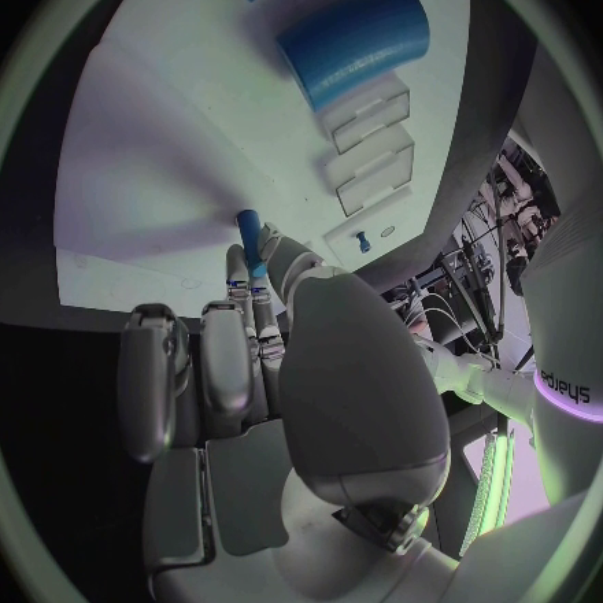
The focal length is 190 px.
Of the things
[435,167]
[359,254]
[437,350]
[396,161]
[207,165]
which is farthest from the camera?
[437,350]

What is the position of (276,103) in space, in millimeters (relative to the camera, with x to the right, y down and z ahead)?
(-14, -87, 78)

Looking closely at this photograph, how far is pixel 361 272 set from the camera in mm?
374

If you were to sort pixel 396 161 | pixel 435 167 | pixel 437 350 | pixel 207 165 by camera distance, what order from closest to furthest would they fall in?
pixel 207 165
pixel 396 161
pixel 435 167
pixel 437 350

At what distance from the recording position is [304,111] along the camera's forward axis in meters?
0.087

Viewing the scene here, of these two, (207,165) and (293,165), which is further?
(293,165)

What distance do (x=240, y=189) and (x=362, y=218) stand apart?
0.137 meters

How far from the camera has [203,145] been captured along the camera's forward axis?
0.083m

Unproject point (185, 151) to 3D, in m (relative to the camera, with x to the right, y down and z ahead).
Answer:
(-0.066, -0.069, 0.080)

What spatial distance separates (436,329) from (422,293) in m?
0.264

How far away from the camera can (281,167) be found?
0.117m

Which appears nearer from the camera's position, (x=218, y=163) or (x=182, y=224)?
(x=218, y=163)

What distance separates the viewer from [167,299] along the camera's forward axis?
19.1cm

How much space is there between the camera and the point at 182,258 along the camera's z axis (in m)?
0.151

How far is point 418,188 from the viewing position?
0.179 meters

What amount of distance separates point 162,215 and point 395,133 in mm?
170

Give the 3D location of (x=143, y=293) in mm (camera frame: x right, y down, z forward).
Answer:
(-179, -8, 161)

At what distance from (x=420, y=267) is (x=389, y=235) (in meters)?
0.427

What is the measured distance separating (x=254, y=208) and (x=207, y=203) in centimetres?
3.8

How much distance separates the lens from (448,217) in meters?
0.283

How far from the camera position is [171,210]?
4.18 inches

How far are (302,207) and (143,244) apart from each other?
5.55 inches

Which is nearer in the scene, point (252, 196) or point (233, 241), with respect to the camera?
point (252, 196)
